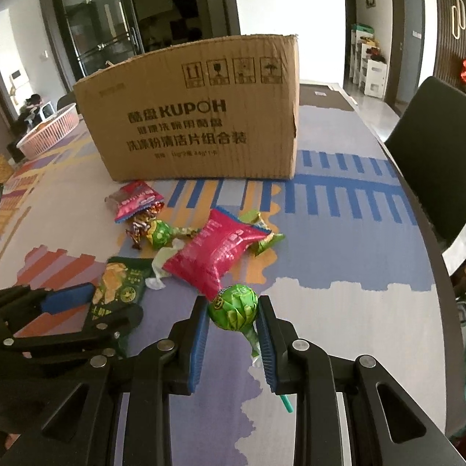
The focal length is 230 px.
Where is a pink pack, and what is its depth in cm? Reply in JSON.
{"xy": [223, 239], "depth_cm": 15.9}
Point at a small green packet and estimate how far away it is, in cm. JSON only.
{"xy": [252, 218], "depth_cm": 19.7}
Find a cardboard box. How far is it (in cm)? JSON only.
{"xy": [207, 108], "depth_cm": 17.5}
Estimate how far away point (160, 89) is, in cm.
16.2
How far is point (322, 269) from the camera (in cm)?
17.0
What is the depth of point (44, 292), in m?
0.130
